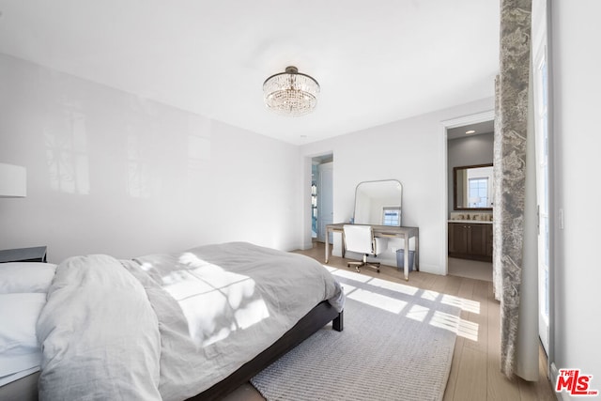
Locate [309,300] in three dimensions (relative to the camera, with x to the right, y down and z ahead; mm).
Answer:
(66, 739, 1652)

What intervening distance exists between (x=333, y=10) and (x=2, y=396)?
8.60 ft

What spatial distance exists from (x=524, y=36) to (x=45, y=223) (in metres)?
4.44

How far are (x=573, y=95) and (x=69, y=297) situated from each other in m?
2.64

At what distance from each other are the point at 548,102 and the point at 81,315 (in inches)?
105

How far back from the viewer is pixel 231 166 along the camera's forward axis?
417 centimetres

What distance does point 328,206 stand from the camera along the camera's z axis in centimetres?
659

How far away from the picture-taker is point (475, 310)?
2.36m

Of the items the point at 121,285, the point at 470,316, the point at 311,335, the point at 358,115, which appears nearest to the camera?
the point at 121,285

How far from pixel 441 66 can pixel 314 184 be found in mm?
4705

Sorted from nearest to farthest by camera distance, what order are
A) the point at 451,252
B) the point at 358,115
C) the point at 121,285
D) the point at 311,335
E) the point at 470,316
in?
the point at 121,285
the point at 311,335
the point at 470,316
the point at 358,115
the point at 451,252

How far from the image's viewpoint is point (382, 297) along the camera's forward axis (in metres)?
2.71

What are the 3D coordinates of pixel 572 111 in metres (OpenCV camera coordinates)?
(1.38, -0.45, 1.13)

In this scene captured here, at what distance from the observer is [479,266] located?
13.4 ft

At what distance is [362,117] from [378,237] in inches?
81.1

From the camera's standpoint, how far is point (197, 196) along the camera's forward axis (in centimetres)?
370

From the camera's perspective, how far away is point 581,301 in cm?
105

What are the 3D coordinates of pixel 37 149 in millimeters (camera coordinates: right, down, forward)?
(-2842, -547, 2402)

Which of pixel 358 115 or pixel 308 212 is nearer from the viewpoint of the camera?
pixel 358 115

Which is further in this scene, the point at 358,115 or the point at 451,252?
the point at 451,252

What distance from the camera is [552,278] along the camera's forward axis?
1.34m

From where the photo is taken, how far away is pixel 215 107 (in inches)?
135

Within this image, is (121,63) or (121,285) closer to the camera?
(121,285)
